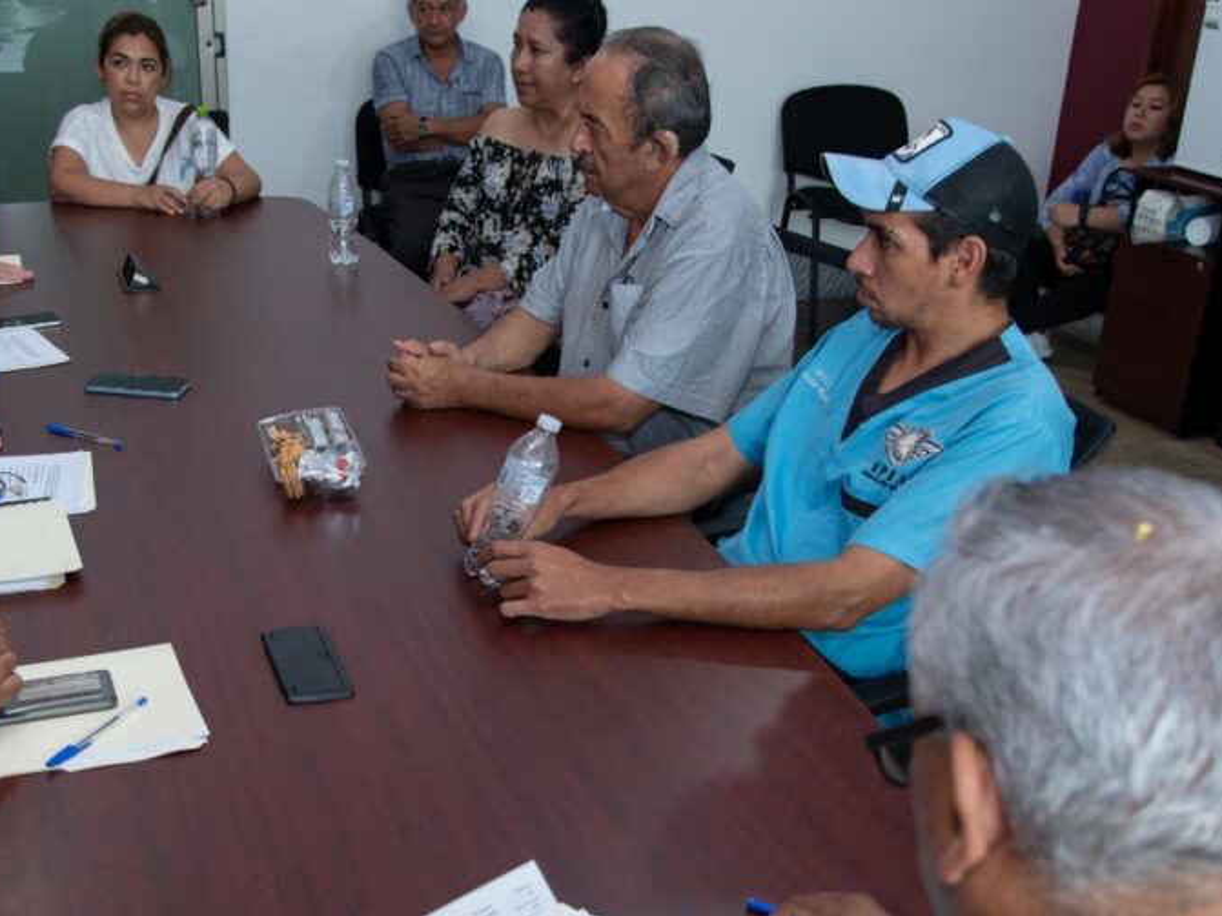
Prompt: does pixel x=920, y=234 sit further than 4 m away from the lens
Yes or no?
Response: No

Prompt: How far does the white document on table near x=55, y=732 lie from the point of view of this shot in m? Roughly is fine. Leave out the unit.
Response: 1.6

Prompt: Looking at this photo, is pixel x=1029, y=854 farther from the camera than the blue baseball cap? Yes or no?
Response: No

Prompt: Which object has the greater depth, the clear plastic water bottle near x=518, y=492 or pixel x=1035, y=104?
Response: pixel x=1035, y=104

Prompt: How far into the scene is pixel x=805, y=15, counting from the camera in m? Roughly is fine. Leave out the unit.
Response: 5.5

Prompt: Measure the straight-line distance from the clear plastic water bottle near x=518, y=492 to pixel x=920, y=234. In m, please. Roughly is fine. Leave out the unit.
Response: 0.5

